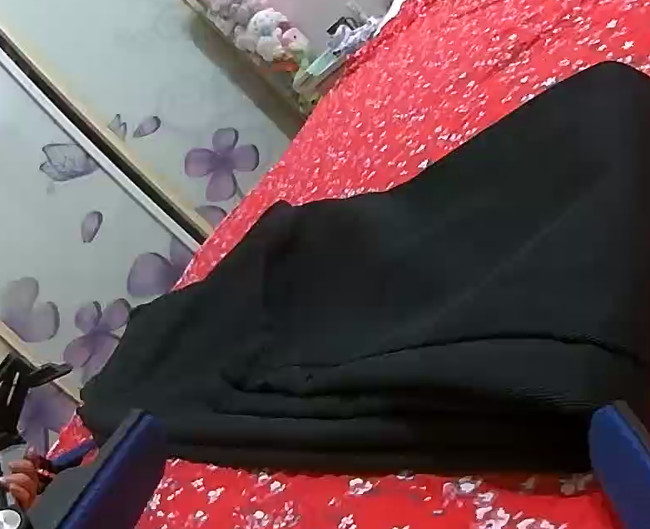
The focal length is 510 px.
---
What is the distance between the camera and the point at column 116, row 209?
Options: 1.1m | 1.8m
1.8m
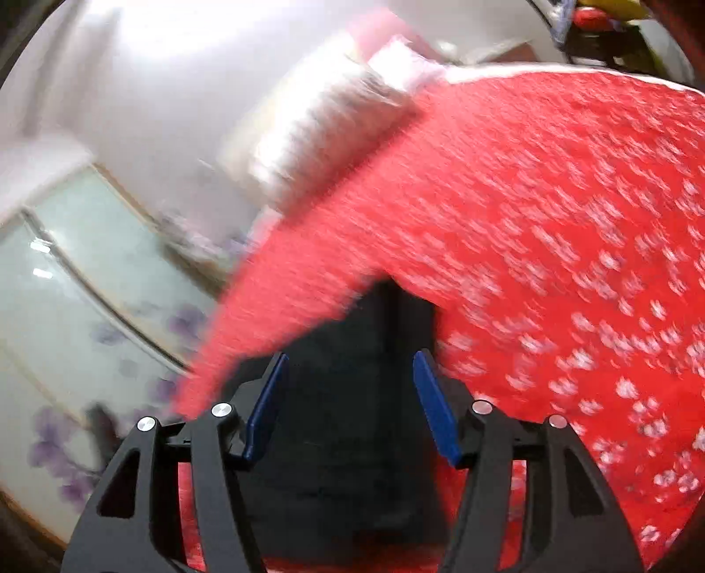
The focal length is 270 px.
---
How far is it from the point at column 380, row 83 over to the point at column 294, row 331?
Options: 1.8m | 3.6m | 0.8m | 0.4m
0.8m
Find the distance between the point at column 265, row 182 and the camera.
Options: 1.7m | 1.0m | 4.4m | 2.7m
1.0m
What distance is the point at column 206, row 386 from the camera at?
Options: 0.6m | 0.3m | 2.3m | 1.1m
0.6m
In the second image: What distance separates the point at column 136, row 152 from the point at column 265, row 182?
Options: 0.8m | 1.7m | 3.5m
1.7m
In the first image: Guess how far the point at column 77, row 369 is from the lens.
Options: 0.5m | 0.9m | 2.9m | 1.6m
1.6m
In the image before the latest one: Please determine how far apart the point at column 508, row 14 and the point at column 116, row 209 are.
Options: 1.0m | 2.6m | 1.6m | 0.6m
1.6m
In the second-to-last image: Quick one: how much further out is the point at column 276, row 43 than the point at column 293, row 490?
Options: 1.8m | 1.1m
1.8m
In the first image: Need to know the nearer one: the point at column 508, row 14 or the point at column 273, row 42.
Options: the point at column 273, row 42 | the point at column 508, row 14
the point at column 508, row 14
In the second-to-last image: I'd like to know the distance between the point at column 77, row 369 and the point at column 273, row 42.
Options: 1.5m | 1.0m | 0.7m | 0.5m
1.5m
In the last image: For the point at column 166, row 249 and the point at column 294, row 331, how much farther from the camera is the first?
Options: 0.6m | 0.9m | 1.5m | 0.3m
1.5m
